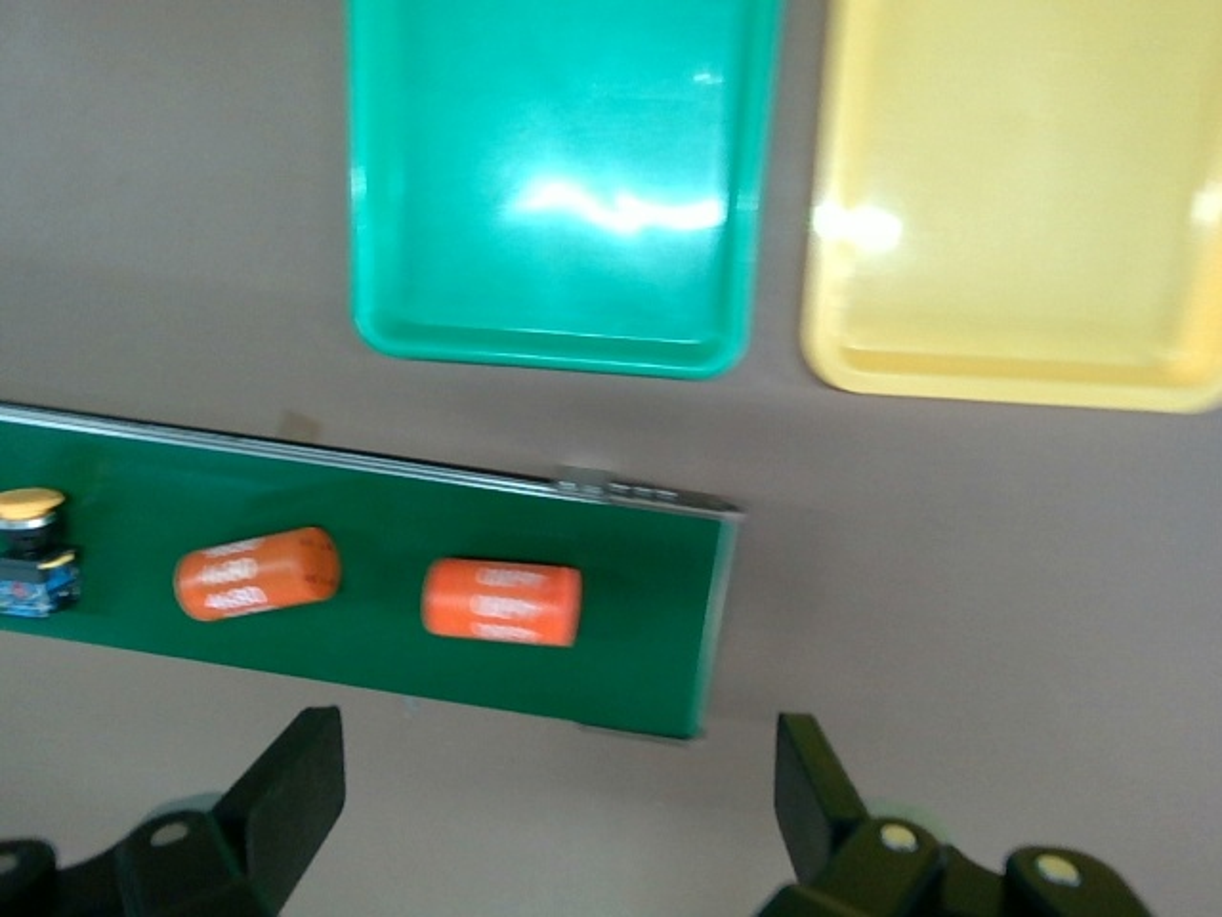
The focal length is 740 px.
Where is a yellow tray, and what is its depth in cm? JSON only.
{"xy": [1016, 220], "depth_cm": 45.5}
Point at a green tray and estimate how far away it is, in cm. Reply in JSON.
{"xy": [558, 153], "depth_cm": 46.7}
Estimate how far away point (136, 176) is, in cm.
49.1
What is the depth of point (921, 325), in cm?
47.5
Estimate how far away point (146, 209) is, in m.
0.496
